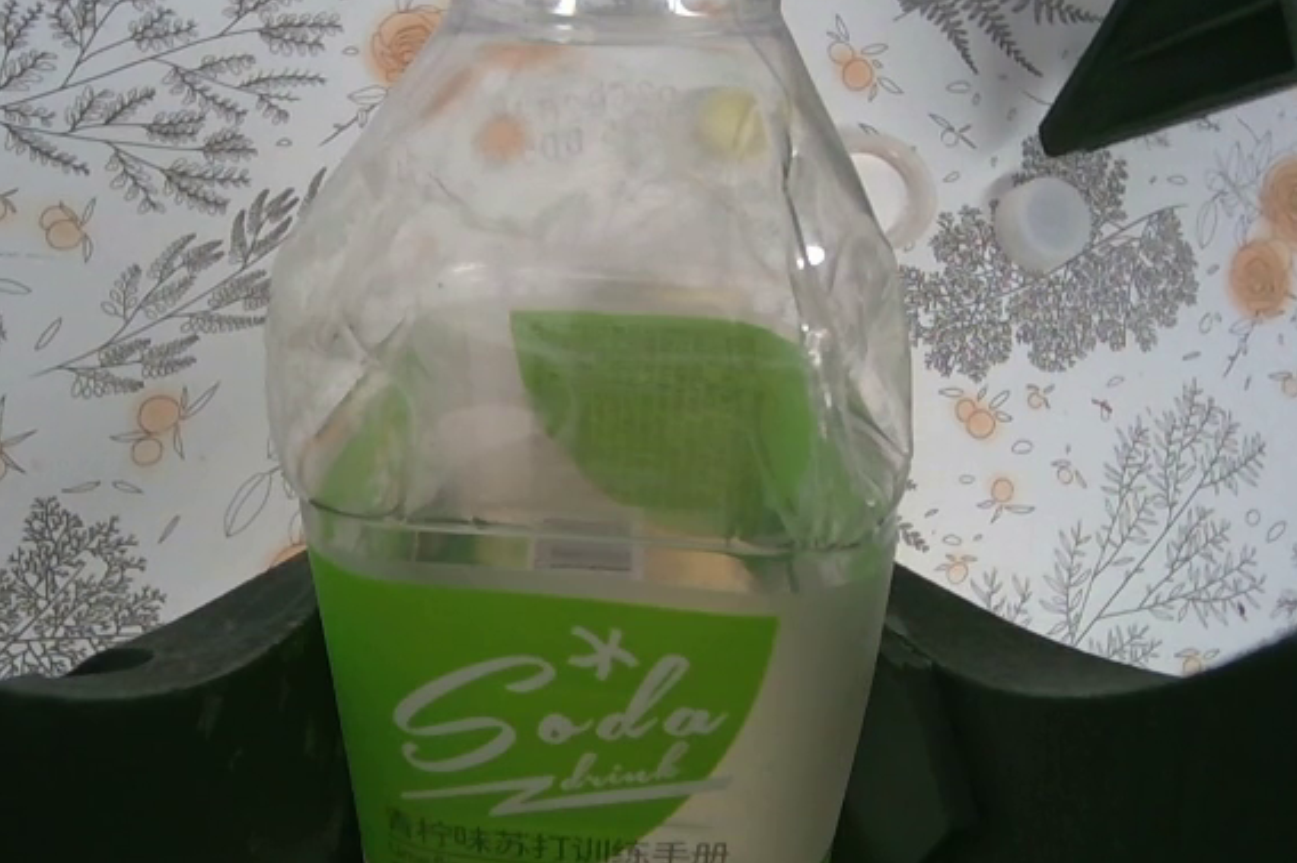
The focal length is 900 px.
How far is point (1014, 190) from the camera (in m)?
0.33
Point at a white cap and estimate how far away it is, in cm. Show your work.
Location: (1042, 218)
Edges: (1023, 184), (1063, 263)
Apparent span = √((1063 - 1023)² + (263 - 184)²) = 89 px
Real span ≈ 3.3 cm
Distance from the camera = focal length · real span / apparent span = 900 · 3.3 / 89 = 33.4 cm
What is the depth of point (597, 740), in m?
0.07
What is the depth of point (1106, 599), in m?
0.32
